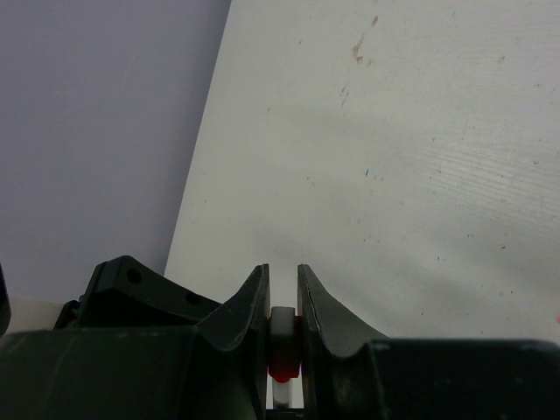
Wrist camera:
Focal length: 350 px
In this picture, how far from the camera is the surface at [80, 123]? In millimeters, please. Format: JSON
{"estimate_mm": 509}
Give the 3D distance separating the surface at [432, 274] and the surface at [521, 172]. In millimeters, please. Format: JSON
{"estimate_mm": 97}
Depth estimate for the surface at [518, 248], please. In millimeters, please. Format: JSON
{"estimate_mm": 231}
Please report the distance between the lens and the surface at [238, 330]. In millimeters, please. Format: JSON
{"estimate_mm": 78}
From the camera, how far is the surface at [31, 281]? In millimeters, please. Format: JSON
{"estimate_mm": 537}
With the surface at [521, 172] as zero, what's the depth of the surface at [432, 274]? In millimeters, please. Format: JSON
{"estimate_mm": 39}
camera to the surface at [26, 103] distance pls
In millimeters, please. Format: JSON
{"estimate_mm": 464}
